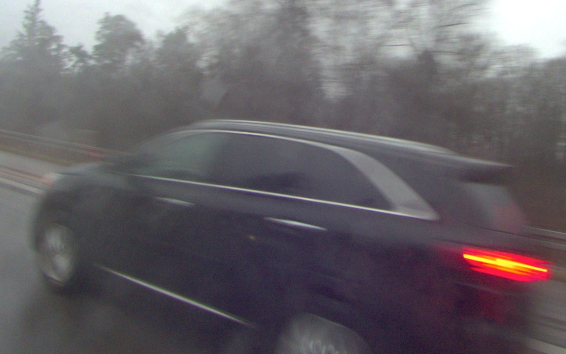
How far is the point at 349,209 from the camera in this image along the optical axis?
113 inches

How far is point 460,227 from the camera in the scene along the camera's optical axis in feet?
7.38

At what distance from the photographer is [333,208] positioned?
116 inches

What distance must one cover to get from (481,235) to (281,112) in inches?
920

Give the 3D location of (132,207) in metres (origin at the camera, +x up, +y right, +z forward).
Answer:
(-0.24, -1.23, 3.71)

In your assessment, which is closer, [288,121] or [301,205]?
[301,205]

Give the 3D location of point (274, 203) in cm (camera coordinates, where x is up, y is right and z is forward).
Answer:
(-20, -6, 342)

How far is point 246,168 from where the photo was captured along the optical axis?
3023mm

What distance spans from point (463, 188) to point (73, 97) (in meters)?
27.2

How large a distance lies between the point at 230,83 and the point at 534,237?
20369mm

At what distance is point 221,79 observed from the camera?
907 inches

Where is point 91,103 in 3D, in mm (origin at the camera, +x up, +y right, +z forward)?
(2567, -6909, 16277)

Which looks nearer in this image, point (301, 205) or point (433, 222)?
point (433, 222)

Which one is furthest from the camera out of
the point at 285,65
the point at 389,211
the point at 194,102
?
the point at 285,65

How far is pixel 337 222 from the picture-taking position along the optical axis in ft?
8.78

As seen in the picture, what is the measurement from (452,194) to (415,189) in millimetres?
895

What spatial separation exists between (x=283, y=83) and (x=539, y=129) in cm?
2015

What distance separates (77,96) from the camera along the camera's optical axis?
25697mm

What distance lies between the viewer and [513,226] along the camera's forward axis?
2.19 m

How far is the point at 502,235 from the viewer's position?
2.02 m

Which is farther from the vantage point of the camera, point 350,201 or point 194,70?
point 194,70

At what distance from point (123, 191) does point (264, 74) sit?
2042cm

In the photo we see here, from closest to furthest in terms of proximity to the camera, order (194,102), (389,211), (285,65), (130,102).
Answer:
(389,211) < (194,102) < (130,102) < (285,65)
